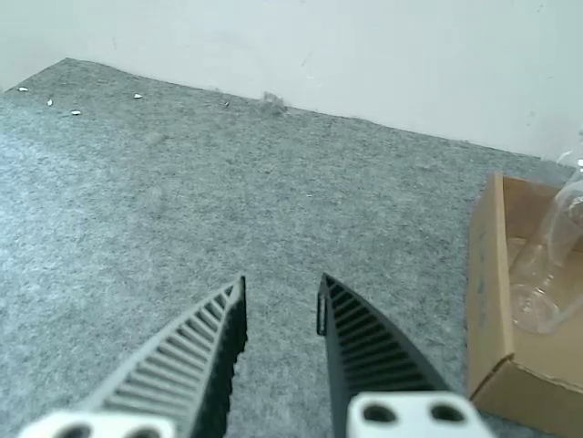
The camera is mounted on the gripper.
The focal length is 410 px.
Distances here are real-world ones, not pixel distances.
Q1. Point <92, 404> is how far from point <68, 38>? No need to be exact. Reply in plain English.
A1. Estimated: 60 cm.

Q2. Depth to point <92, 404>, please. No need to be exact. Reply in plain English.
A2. Close to 8 cm.

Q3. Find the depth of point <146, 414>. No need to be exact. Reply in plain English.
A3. Close to 8 cm.

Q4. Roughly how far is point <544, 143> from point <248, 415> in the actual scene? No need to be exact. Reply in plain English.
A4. About 40 cm apart.

